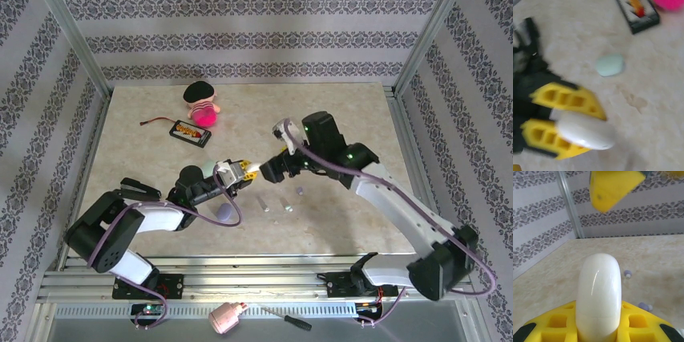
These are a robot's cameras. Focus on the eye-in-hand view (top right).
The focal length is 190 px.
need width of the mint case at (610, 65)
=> Maybe 5.8 cm.
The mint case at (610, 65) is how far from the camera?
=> The camera is 37.6 cm from the mint case at (610, 65).
